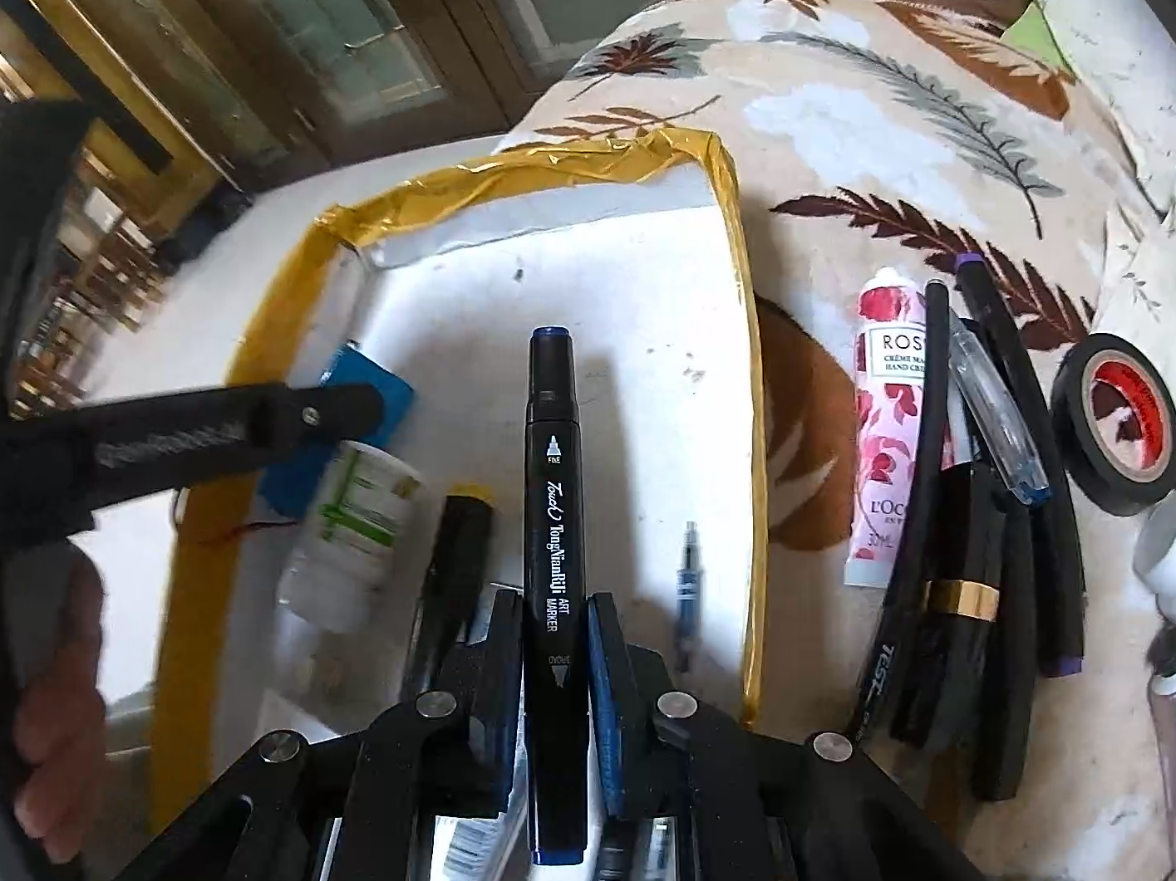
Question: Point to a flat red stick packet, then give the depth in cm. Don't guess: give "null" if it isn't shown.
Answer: null

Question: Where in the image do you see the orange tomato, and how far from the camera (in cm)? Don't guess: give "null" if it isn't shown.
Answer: null

Question: Give a pixel on the rose-printed hand cream tube, and its distance along the optical axis in cm. Don't guess: give "null" if it isn't shown.
Answer: (890, 410), 12cm

Question: Find the yellow-capped black marker. Give the pixel, then the depth in cm. Don't guess: give "null" if it isn't shown.
Answer: (458, 560), 15cm

Question: Can you see the black art marker? Write 1 for yes and 0 for no.
Answer: 1

